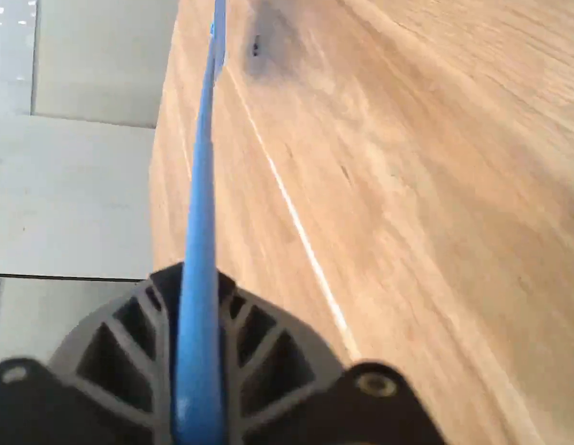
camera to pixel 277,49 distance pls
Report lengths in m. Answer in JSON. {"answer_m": 0.436}
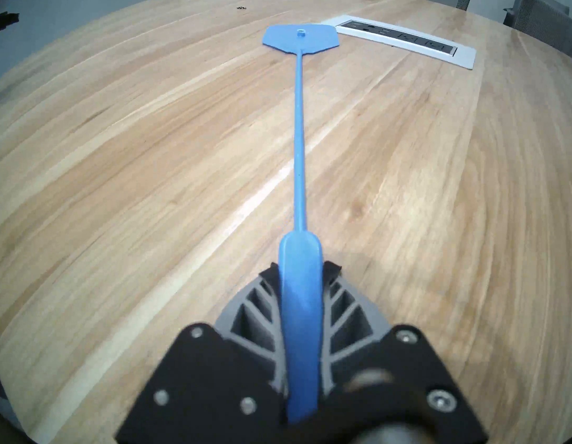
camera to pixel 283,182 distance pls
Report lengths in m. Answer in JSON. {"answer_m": 0.161}
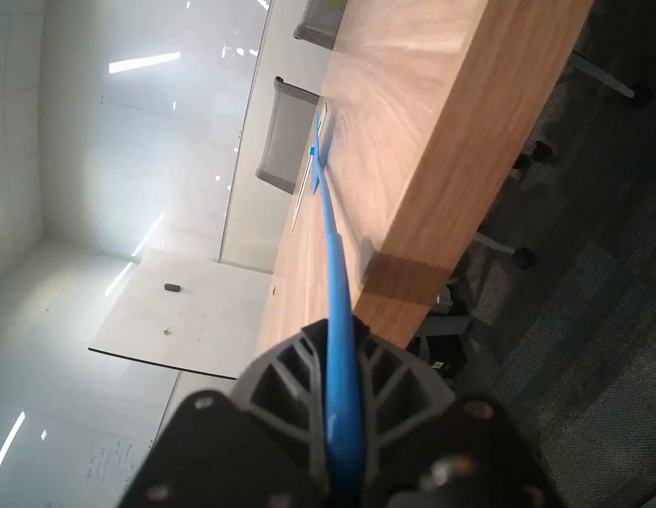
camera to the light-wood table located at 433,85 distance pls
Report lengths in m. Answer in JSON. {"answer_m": 0.117}
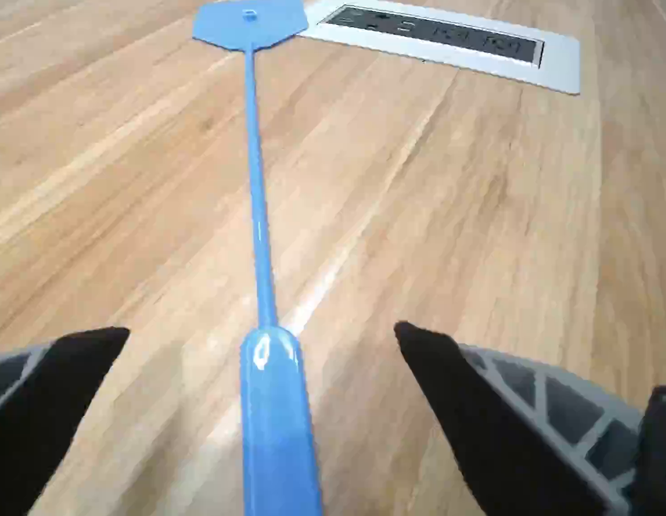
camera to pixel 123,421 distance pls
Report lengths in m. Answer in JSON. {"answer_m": 0.137}
